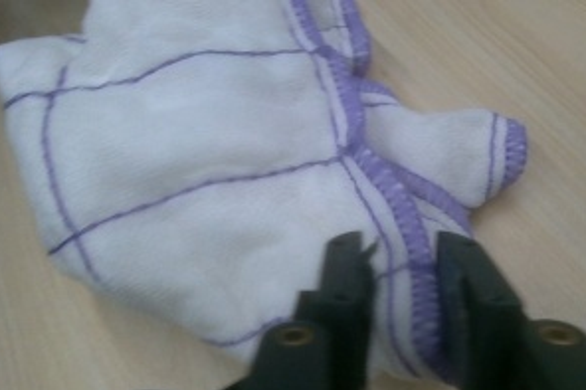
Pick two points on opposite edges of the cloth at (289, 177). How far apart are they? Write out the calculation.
Physical size: about 13.6 cm
Edges: (14, 148), (484, 199)
Size in pixels = sqrt((484 - 14)^2 + (199 - 148)^2) = 473 px
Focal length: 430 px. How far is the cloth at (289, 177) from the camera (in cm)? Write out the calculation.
Depth = focal length * physical size / size in pixels = 430 * 13.6 / 473 = 12.4 cm
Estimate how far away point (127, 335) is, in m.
0.15
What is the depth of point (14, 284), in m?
0.17
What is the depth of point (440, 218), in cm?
11.0
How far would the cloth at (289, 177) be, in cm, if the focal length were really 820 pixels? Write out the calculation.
Depth = focal length * physical size / size in pixels = 820 * 13.6 / 473 = 23.6 cm
